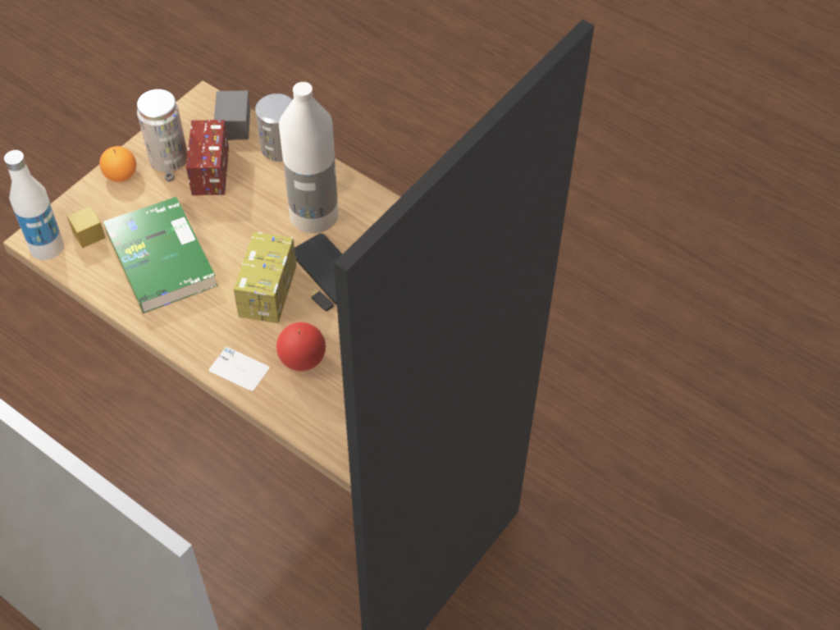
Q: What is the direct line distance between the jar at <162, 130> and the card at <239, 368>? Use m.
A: Just about 0.47 meters.
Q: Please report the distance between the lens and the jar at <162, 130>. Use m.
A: Close to 2.24 meters.
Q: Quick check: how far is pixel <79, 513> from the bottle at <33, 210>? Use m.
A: It comes to 0.64 meters.
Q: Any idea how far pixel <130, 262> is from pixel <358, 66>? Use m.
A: It's about 1.75 meters.
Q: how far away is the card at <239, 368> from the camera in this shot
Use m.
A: 2.08 meters or so.
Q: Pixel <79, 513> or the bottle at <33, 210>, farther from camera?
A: Probably the bottle at <33, 210>.
